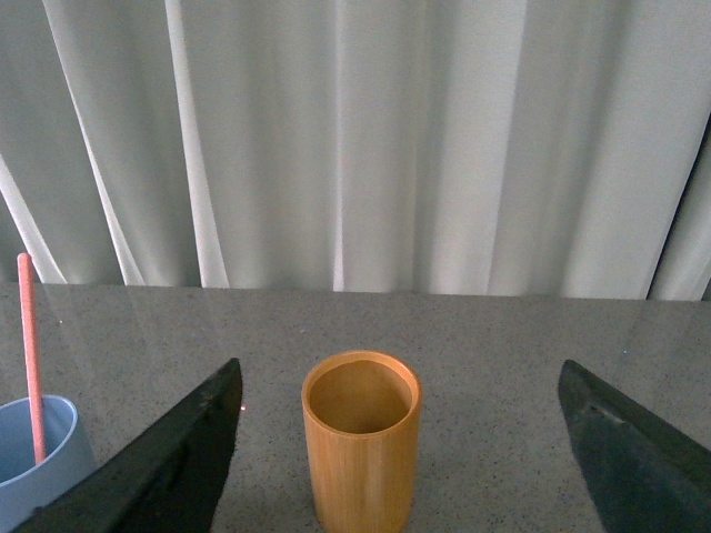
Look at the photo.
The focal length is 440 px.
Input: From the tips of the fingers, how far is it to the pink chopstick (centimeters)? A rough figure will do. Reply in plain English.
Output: Something like 33cm.
